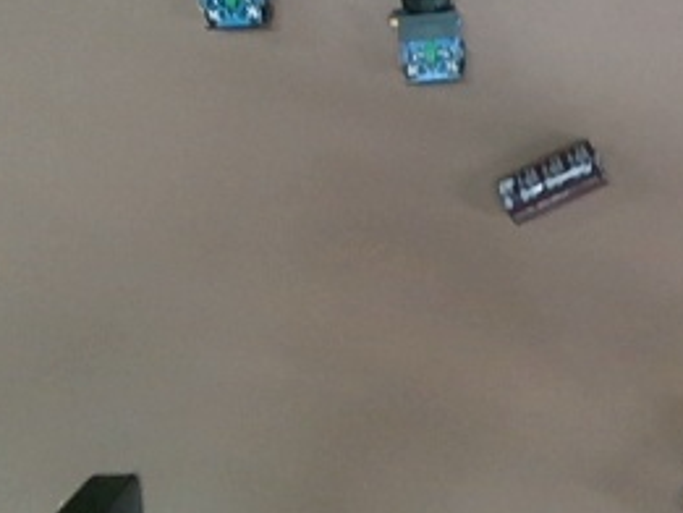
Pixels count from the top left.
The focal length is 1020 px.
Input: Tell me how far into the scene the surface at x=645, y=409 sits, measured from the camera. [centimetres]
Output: The surface at x=645, y=409 sits about 65.2 centimetres away.
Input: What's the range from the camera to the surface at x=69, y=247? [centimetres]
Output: Approximately 67.4 centimetres.
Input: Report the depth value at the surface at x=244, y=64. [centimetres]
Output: Maybe 61.2 centimetres.
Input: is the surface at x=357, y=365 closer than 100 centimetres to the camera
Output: yes
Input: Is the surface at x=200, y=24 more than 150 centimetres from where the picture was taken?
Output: no
